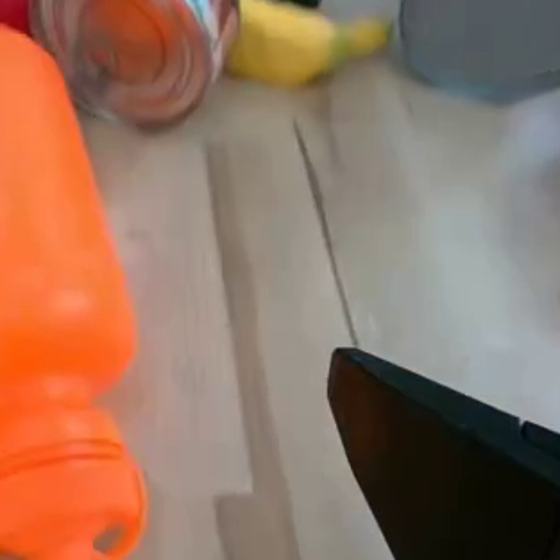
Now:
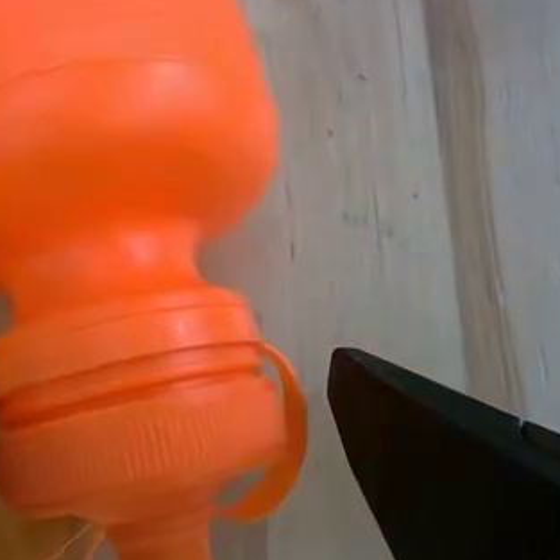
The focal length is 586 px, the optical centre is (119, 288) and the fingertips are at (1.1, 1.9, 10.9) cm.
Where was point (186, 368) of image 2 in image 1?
[75, 451]
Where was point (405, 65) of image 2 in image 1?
[208, 280]
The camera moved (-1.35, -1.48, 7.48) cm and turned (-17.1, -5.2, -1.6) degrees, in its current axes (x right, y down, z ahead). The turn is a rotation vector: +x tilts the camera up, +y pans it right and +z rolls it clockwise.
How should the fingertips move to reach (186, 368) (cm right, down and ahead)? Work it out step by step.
Match in image 1: (75, 451)
Lens distortion: small
With the camera's turn undone = (75, 451) rotated by (17.1, 5.2, 1.6) degrees = (127, 271)
Disparity in y = 271 − 368 = -97 px
Pixels from centre = 271 − 288 = -17 px
Depth = (focal length × move down − pixels from centre × move ahead) / disparity = (586 × (-1.48) − (-17) × 7.48) / (-97) = (-867.28 − (-127.16)) / (-97) = -740.12 / (-97) = 7.6 cm
Right of the camera = (x − centre x) × depth / focal length = (186 − 119) × 7.6 / 586 = 0.9 cm
Down from the camera = (y − centre y) × depth / focal length = (368 − 288) × 7.6 / 586 = 1.0 cm
From the fingertips = (right, down, depth) − fingertips = (0.9, 1.0, 7.6) − (1.1, 1.9, 10.9) = (-0.2, -0.9, -3.3) cm
Would closing now pinch that exact spot? no
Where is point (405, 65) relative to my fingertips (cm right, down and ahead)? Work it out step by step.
Match in image 1: (208, 280)
Lens distortion: small
With the camera's turn undone = (208, 280) rotated by (17.1, 5.2, 1.6) degrees = (272, 100)
Disparity in x = 272 − 405 = -133 px
Pixels from centre = 272 − 119 = 153 px
Depth = (focal length × move right − pixels from centre × move ahead) / disparity = (586 × (-1.35) − 153 × 7.48) / (-133) = (-791.1 − 1144.44) / (-133) = -1935.54 / (-133) = 14.6 cm
Right of the camera = (x − centre x) × depth / focal length = (405 − 119) × 14.6 / 586 = 7.1 cm
Down from the camera = (y − centre y) × depth / focal length = (65 − 288) × 14.6 / 586 = -5.6 cm
From the fingertips = (right, down, depth) − fingertips = (7.1, -5.6, 14.6) − (1.1, 1.9, 10.9) = (6.0, -7.5, 3.7) cm
Would closing now pinch that exact spot? no
